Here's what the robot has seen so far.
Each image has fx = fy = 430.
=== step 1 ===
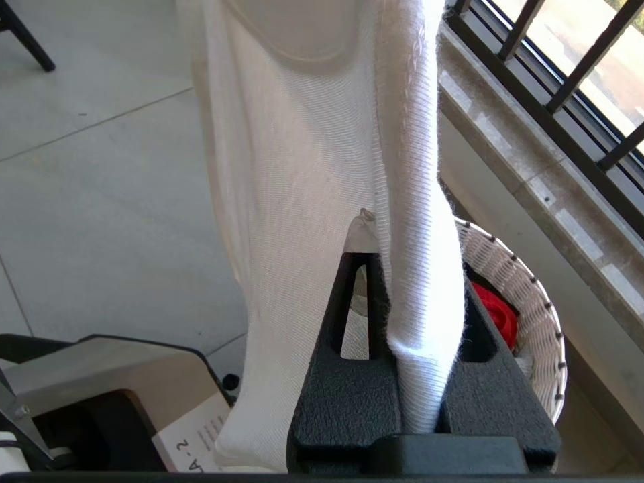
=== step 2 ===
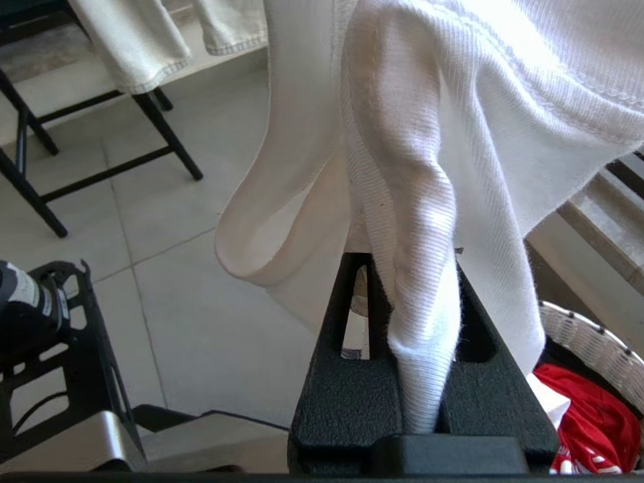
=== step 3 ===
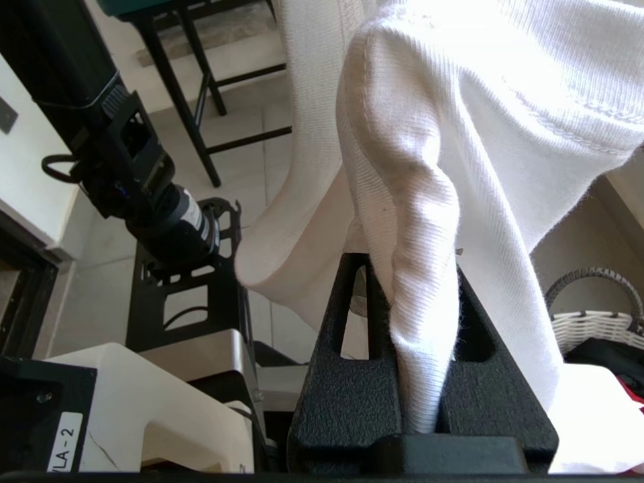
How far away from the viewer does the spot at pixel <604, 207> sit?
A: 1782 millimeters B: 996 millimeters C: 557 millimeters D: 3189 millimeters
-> B
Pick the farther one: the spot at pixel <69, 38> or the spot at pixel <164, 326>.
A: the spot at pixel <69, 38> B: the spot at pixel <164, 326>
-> B
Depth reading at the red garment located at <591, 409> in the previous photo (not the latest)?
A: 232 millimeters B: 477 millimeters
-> B
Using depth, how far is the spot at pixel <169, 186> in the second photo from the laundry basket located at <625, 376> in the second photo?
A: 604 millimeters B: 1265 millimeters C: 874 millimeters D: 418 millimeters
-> B
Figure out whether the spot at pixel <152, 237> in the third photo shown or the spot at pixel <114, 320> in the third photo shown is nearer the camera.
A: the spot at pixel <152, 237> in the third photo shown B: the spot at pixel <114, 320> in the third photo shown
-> A
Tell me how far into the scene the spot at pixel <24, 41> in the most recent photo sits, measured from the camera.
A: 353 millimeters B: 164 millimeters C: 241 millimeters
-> A
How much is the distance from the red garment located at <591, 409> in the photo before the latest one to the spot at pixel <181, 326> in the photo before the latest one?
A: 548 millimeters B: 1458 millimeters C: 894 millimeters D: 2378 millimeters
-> C
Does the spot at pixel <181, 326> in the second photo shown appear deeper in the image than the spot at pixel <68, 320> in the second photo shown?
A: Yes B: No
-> A
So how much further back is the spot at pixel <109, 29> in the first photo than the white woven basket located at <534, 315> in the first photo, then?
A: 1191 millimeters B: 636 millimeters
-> B
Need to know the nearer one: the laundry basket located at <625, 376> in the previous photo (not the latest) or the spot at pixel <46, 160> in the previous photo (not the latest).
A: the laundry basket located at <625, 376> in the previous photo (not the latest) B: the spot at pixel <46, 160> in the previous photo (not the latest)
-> A
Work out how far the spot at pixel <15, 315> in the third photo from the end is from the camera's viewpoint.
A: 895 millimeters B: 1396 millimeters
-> A
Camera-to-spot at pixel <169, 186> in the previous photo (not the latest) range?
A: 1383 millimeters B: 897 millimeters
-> A
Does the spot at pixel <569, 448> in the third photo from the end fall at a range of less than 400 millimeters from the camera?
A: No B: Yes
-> A
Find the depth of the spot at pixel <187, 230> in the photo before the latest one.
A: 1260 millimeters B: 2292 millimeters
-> A
